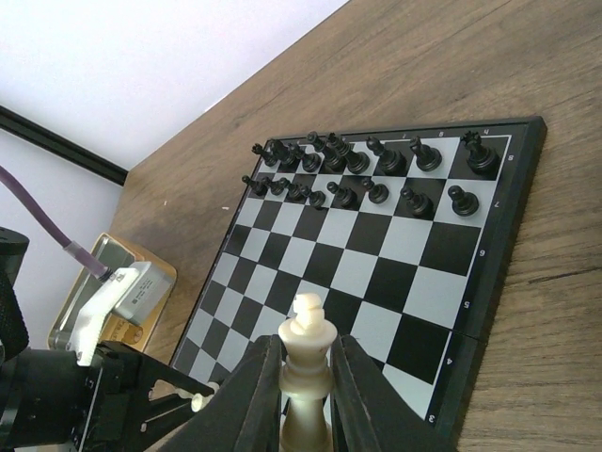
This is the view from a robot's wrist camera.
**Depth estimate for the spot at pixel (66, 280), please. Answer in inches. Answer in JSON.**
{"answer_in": 27.6}

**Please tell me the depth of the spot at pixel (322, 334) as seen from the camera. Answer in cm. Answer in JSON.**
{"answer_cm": 8.5}

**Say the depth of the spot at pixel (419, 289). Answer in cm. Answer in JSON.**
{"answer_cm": 23.0}

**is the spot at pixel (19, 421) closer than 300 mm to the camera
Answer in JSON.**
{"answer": true}

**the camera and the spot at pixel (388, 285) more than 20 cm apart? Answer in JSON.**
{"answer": true}

